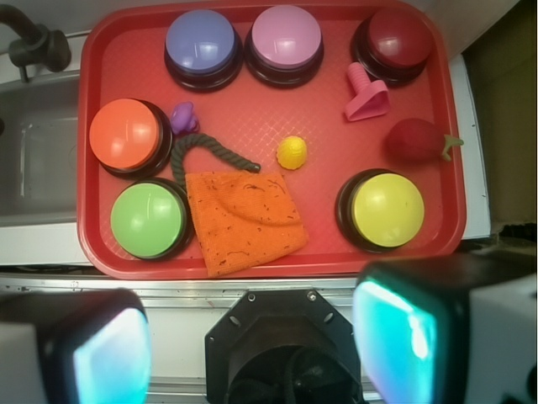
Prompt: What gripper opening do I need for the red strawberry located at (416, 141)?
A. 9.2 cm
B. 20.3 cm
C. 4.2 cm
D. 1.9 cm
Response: C. 4.2 cm

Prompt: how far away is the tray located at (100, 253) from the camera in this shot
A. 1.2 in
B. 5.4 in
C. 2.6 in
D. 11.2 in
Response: D. 11.2 in

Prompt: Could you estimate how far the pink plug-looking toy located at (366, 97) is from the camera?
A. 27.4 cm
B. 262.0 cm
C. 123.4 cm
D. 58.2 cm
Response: A. 27.4 cm

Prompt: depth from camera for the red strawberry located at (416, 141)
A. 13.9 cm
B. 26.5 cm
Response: B. 26.5 cm

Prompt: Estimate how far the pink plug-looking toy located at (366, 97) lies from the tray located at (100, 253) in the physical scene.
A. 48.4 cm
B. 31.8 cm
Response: B. 31.8 cm

